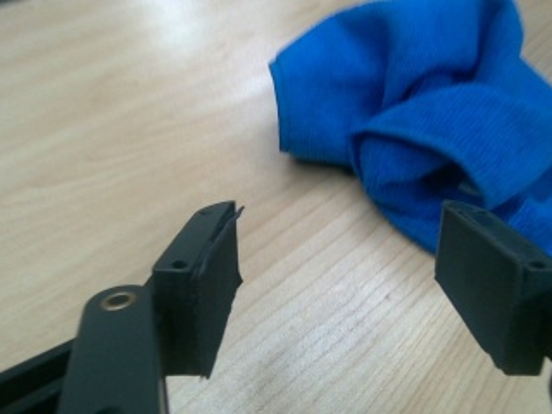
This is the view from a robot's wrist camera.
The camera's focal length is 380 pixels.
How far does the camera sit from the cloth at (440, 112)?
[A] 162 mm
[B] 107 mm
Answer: [A] 162 mm
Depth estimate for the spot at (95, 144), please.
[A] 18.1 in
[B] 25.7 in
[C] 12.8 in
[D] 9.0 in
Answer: [D] 9.0 in
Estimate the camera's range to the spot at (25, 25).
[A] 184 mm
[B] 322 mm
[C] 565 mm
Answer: [B] 322 mm
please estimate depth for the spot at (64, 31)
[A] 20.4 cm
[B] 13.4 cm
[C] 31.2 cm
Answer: [C] 31.2 cm
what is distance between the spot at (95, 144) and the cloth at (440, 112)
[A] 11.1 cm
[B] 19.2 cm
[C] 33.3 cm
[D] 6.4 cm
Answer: [B] 19.2 cm
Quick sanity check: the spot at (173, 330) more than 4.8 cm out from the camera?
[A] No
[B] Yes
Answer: [B] Yes
